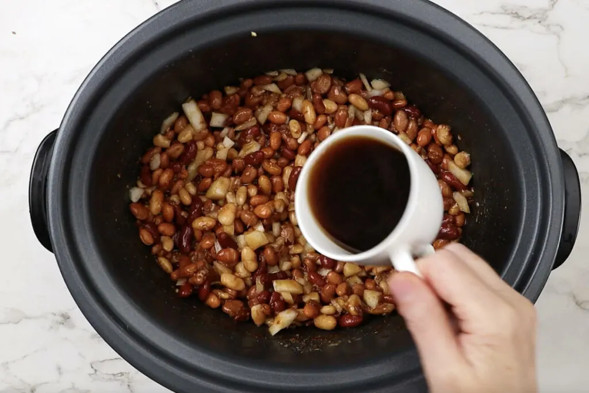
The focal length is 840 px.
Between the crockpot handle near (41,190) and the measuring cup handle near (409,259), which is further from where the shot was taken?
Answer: crockpot handle
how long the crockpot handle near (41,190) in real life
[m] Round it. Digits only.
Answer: 0.08
